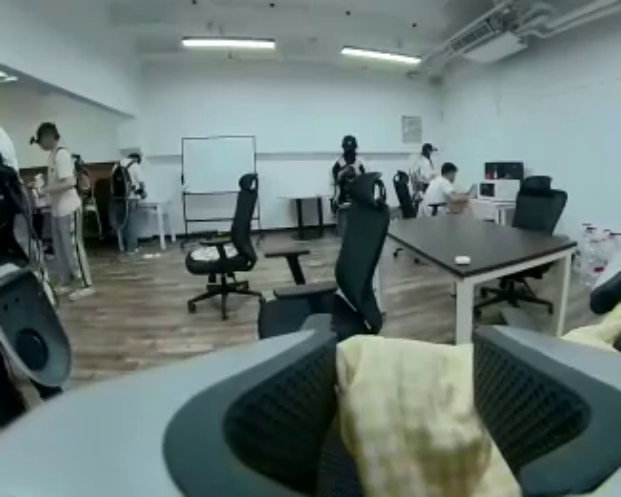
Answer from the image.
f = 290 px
1. I want to know how far the surface at (425, 283) is from the camera. Answer in m.
2.98
2. how far away is the surface at (482, 6) from the camera in this shot
Answer in m.
2.78
3. Compute the norm of the vector from the surface at (425, 283) to the surface at (320, 211). Answer in m.
3.04
4. What depth would a depth sensor at the camera report for the surface at (155, 174)? Answer in m.
5.31
5. Give me the direct distance from the surface at (218, 211) to the surface at (161, 278). Answer in m.
2.04
6. Estimate the distance between the camera and the surface at (218, 211). Answer in m.
5.50
7. Looking at this photo, what's the depth of the surface at (320, 211)? Answer in m.
5.60
